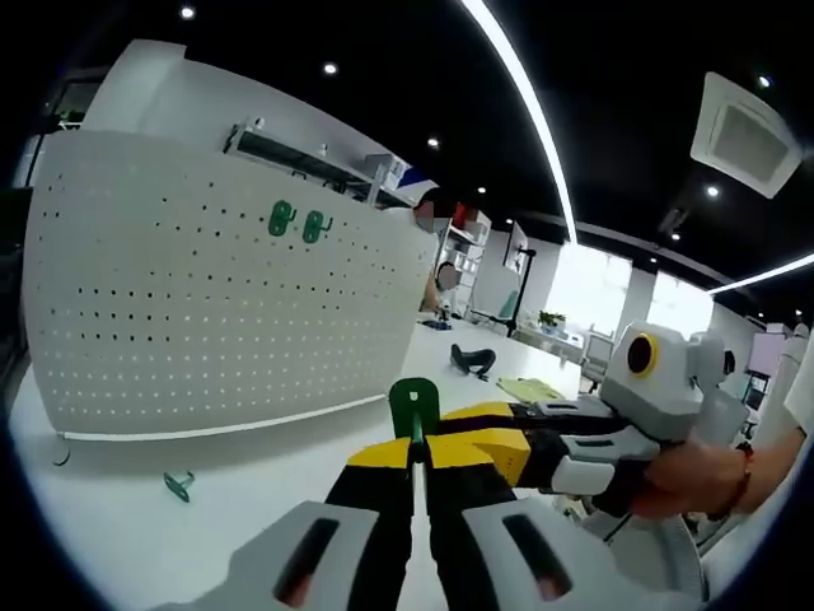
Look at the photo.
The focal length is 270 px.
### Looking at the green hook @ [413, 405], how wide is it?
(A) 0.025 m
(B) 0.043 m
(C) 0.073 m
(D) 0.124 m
A

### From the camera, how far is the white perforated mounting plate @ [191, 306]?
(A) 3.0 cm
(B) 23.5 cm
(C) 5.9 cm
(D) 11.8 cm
B

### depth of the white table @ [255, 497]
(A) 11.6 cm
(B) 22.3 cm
B

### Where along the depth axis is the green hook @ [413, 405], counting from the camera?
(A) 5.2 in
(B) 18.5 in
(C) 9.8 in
A

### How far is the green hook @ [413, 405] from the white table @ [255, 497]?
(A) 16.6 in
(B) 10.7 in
B

